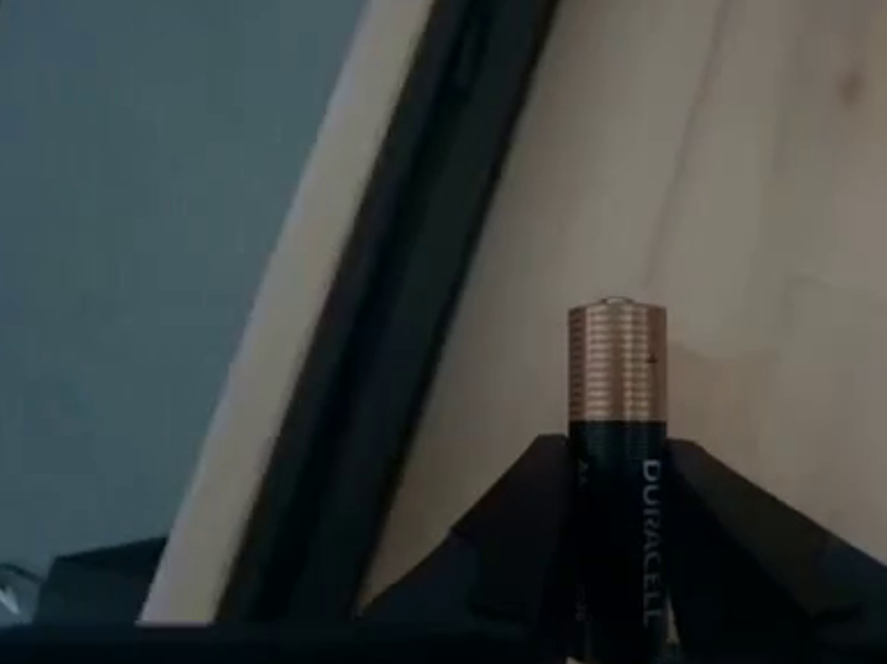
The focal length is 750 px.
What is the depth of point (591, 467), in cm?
9.7
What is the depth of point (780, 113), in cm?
14.8
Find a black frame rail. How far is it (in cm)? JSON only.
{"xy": [405, 315], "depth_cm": 13.5}
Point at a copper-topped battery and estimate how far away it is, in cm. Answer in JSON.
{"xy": [612, 364], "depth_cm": 10.0}
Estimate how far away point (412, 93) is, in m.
0.134
